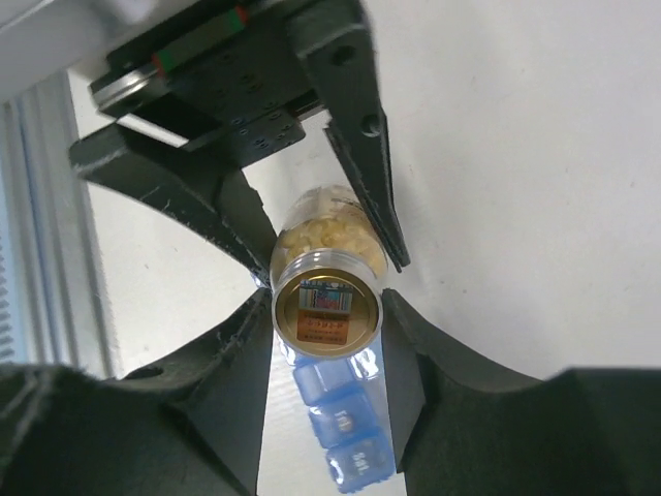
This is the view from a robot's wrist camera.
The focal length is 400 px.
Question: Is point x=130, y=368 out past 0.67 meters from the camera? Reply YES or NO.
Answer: NO

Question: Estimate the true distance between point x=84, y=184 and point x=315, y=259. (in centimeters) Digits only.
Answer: 32

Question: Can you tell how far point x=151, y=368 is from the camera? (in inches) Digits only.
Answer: 3

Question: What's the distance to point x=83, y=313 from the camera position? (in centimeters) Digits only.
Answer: 34

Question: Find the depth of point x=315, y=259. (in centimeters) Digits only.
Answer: 14

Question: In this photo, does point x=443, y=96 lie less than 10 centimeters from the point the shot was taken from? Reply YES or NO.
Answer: NO

